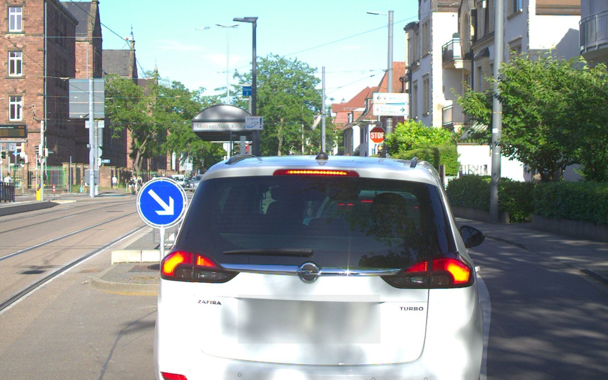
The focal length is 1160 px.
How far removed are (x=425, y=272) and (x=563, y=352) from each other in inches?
206

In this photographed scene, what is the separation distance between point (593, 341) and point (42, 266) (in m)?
10.5

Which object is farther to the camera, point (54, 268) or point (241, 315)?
point (54, 268)

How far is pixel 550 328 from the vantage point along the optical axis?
1199cm

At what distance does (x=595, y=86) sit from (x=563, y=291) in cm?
1357

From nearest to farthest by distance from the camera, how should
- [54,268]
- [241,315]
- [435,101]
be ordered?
[241,315]
[54,268]
[435,101]

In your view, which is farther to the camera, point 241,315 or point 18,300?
point 18,300

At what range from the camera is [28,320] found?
473 inches

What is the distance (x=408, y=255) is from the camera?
573 cm

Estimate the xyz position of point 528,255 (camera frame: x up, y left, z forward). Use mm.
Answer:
(-1289, -4478, 22989)

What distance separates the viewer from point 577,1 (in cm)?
4965

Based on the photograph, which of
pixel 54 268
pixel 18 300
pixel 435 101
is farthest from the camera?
pixel 435 101

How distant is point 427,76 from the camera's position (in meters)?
72.8

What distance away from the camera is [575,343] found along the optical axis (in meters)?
11.3

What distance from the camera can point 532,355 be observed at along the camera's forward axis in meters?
10.2

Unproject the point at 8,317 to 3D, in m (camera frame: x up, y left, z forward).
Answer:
(-1.35, 3.17, 12.37)

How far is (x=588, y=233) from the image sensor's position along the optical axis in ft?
88.6

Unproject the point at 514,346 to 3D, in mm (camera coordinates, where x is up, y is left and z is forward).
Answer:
(-1447, -1956, 10727)

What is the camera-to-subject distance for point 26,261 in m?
20.1

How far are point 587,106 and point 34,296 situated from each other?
18.3 meters

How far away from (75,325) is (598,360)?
5.13 m

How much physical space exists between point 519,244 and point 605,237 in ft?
6.31

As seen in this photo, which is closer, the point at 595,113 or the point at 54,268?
the point at 54,268
